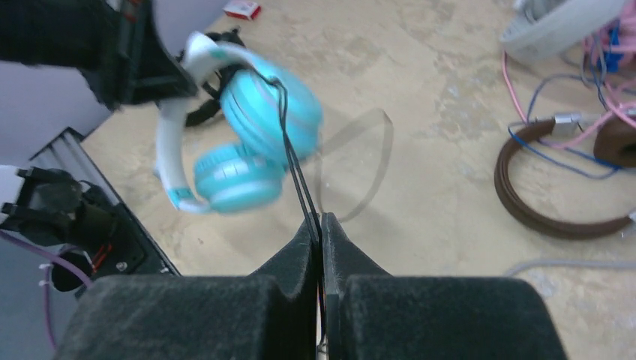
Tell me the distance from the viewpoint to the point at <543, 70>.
0.460 metres
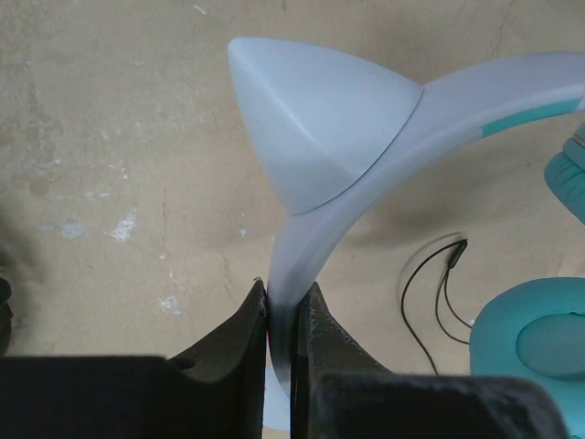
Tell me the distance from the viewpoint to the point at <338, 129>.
0.094 metres
